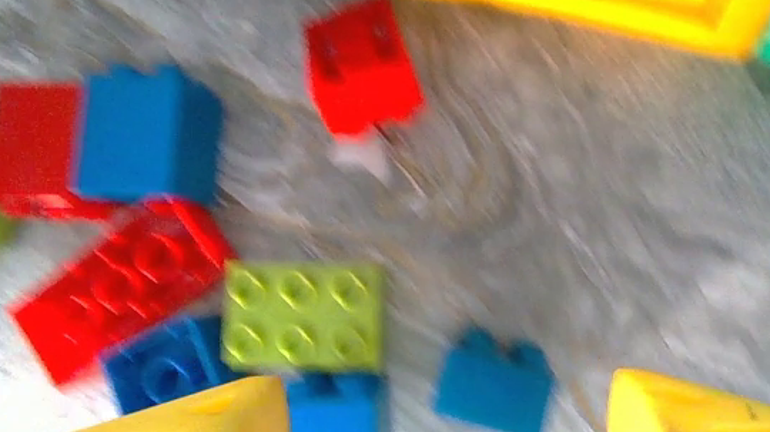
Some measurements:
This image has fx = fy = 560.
(1) Which side of the yellow-green brick @ [301, 314] is its near side to the gripper, left or right, as the camera sees it?
Solution: Right
(2) After turning the printed photo 360 degrees, which side of the yellow-green brick @ [301, 314] is the small blue brick @ [492, 382] on, right or left?
Solution: Right
